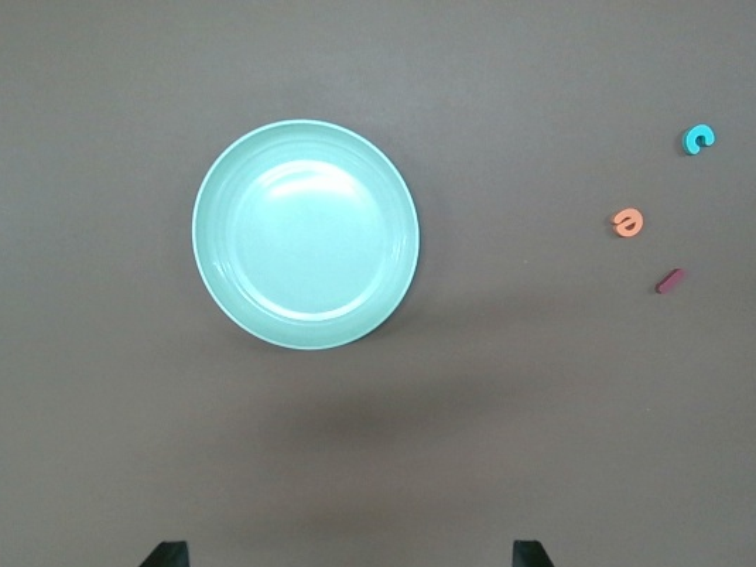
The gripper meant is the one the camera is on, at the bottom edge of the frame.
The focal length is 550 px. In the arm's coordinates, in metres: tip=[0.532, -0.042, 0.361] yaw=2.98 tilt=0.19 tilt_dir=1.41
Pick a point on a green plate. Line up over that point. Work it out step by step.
Green plate: at (305, 235)
Spot straight below the gripper: (375, 308)
Offset right in the picture ≈ -0.060 m
Offset up in the picture ≈ 0.066 m
Picture right, in the arm's axes = (cos(yaw), sin(yaw)) = (cos(2.98), sin(2.98)) = (-0.987, 0.161)
Picture up, in the arm's axes = (-sin(yaw), cos(yaw)) = (-0.161, -0.987)
Move = offset right * picture right + offset up * picture up = -0.060 * (-0.987, 0.161) + 0.066 * (-0.161, -0.987) = (0.049, -0.075) m
New position = tip + move = (0.532, -0.042) + (0.049, -0.075) = (0.581, -0.117) m
Distance to move = sqrt(0.049^2 + (-0.075)^2) = 0.090 m
Lined up before moving (within 0.02 m)? 0.090 >= 0.02, so no
